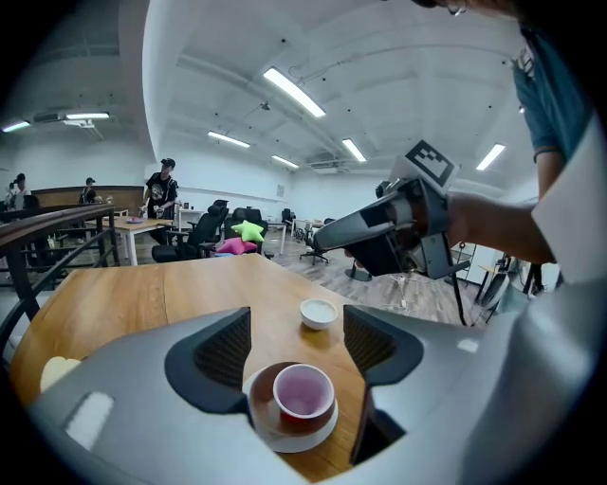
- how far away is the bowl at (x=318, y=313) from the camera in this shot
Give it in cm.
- 37.1 cm
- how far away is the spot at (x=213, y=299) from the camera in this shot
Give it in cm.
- 38.9 cm
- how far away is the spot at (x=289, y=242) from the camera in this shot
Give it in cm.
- 510.1 cm
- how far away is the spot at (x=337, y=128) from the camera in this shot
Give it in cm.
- 353.6 cm
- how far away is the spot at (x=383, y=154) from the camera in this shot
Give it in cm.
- 412.9 cm
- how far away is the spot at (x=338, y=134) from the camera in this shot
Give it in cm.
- 387.2 cm
